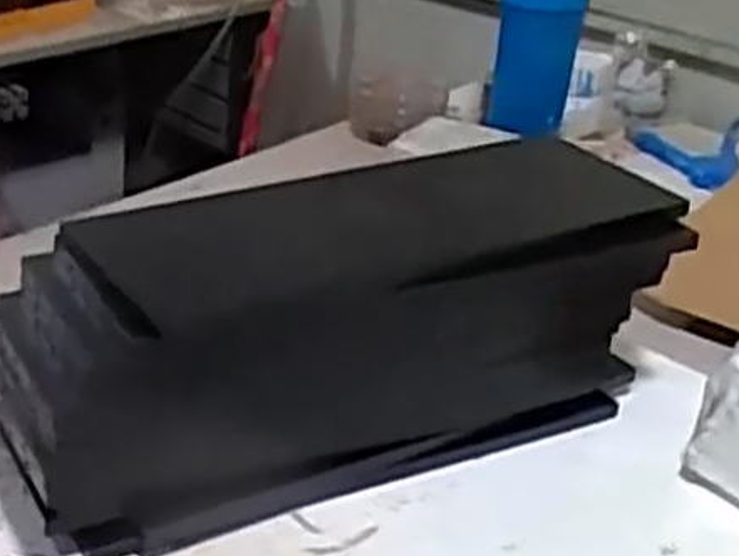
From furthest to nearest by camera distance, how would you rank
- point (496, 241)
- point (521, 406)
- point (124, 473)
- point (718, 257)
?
point (718, 257)
point (521, 406)
point (496, 241)
point (124, 473)

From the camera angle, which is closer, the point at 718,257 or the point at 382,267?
the point at 382,267

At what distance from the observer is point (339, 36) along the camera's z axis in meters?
2.118

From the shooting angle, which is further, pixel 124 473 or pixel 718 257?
pixel 718 257

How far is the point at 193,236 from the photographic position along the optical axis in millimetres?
760

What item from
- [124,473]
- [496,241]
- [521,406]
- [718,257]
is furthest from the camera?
[718,257]

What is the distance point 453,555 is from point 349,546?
0.064 m

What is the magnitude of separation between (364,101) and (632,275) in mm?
655

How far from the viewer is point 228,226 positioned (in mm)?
767

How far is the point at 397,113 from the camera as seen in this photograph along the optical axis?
1333 mm

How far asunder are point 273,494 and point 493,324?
0.180 meters

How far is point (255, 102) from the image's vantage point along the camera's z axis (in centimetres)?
208.7

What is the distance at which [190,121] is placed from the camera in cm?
225.8

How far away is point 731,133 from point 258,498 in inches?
37.38

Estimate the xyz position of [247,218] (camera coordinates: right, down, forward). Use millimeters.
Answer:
(-81, -39, 778)

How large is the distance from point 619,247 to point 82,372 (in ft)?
1.157

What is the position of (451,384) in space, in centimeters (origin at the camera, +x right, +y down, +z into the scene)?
(5.2, 6.9, 76.9)

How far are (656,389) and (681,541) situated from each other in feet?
0.626

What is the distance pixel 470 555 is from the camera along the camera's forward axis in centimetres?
73.2

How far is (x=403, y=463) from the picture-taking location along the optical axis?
77.5 centimetres

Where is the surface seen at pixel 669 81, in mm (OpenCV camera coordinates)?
(372, -245, 1524)

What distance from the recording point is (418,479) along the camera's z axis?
78.2 centimetres

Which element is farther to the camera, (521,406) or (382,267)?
(521,406)
